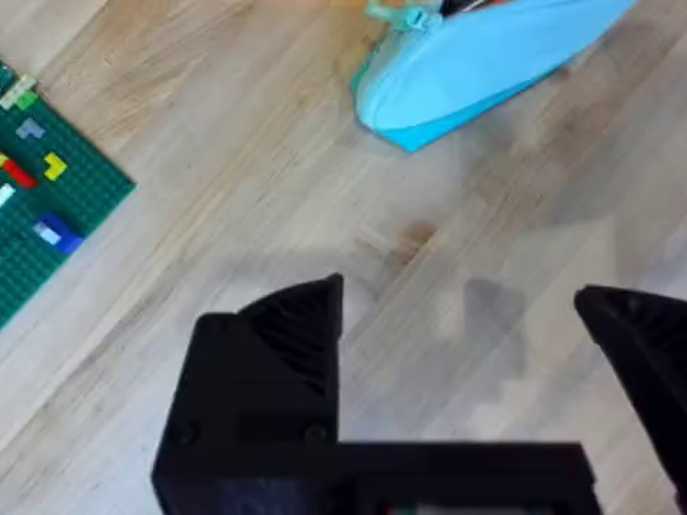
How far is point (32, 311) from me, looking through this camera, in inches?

15.6 inches

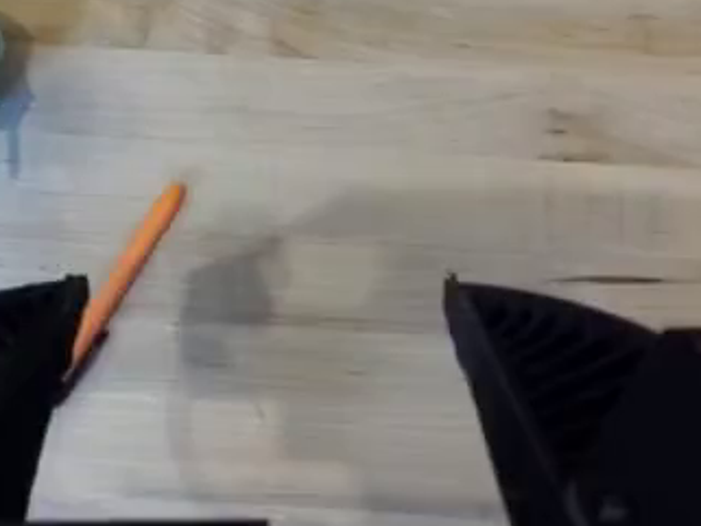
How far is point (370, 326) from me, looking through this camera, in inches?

16.0 inches

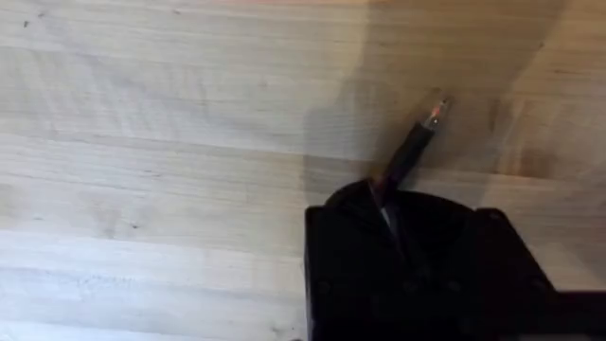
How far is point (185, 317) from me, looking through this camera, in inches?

11.7 inches

